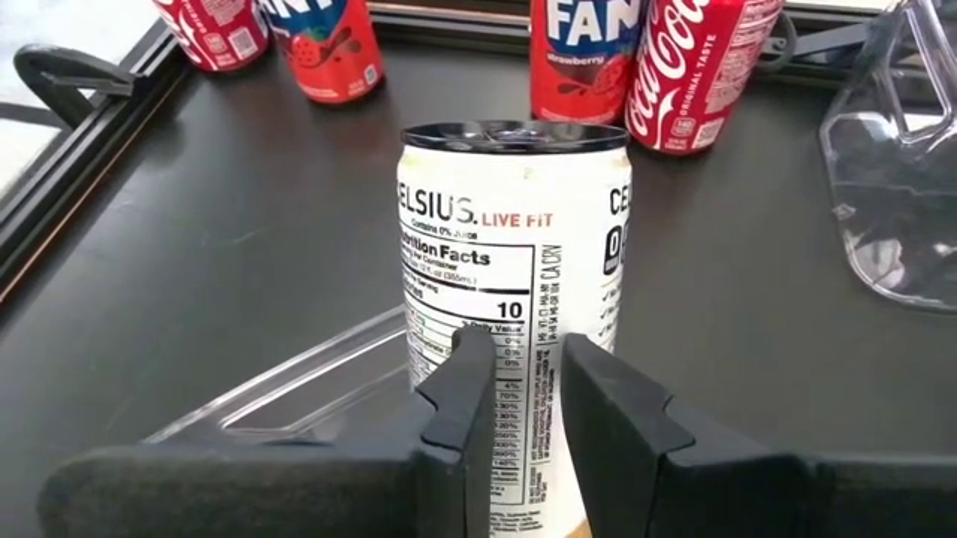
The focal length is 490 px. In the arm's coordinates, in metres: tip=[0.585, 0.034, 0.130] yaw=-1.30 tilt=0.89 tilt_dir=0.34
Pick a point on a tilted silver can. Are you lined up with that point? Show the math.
Tilted silver can: pixel (515, 256)
Going straight down, the gripper lands at: (528, 358)
Gap right in the image ≈ -0.002 m
Gap up in the image ≈ 0.012 m
Image right, in the arm's axes = (cos(yaw), sin(yaw)) = (cos(-1.30), sin(-1.30)) = (0.267, -0.964)
Image up, in the arm's axes = (-sin(yaw), cos(yaw)) = (0.964, 0.267)
Move = gap right × image right + gap up × image up = -0.002 × (0.267, -0.964) + 0.012 × (0.964, 0.267) = (0.011, 0.005) m
Goal = tip + move = (0.585, 0.034) + (0.011, 0.005) = (0.596, 0.039) m
Length of the move = √(0.011² + 0.005²) = 0.012 m
Lined up (within 0.02 m)? 0.012 < 0.02, so yes
